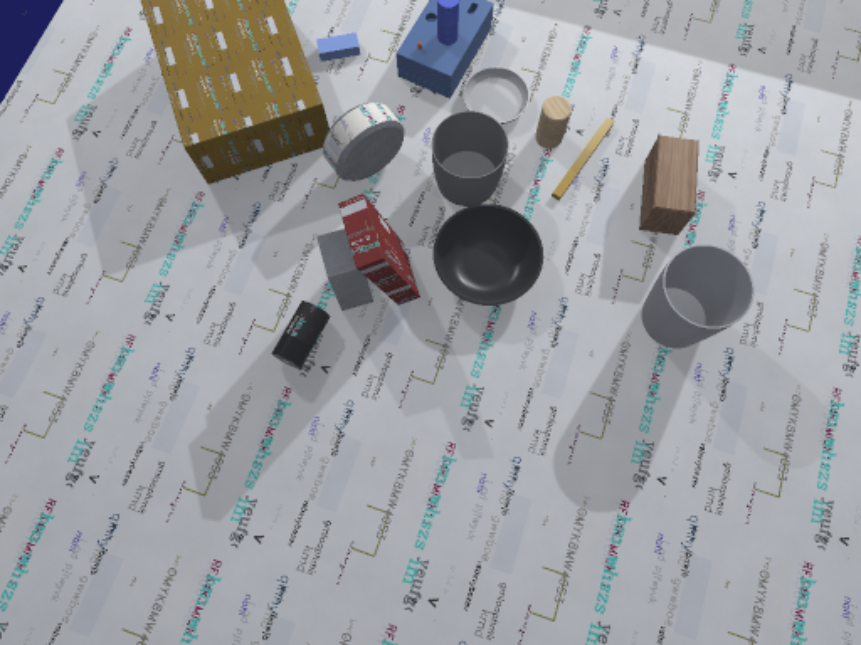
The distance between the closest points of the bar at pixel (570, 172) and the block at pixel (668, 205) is 52 mm.
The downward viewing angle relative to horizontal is 73 deg.
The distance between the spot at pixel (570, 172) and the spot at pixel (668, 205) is 116 mm.
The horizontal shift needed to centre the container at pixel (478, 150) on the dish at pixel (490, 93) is 105 mm.
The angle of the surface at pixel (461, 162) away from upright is 89 deg.
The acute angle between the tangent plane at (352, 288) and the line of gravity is 0 deg.
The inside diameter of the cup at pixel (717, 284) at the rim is 77 mm.
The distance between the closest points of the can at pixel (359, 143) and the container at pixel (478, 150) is 36 mm.
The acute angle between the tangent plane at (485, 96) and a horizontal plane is 0 deg.
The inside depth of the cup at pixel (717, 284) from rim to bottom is 92 mm.
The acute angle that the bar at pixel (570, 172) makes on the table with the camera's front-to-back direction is 37 deg.
